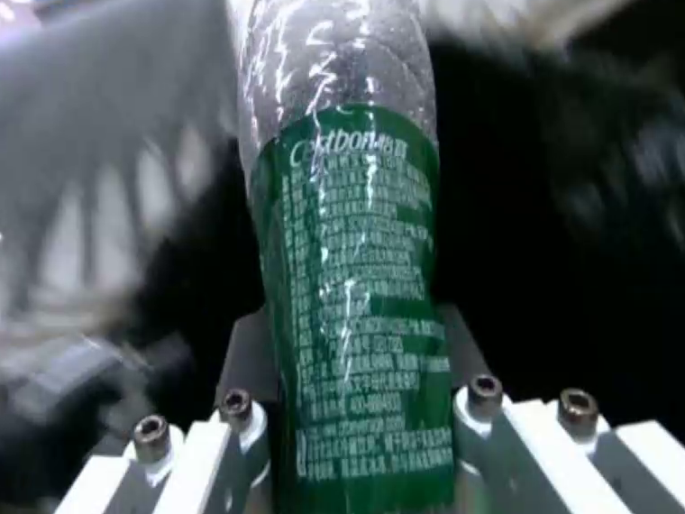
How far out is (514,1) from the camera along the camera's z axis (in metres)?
0.697

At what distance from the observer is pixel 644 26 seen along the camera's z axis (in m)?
0.954

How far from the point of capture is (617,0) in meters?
0.823

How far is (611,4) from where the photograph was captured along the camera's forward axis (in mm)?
818

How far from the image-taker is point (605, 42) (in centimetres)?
90.2
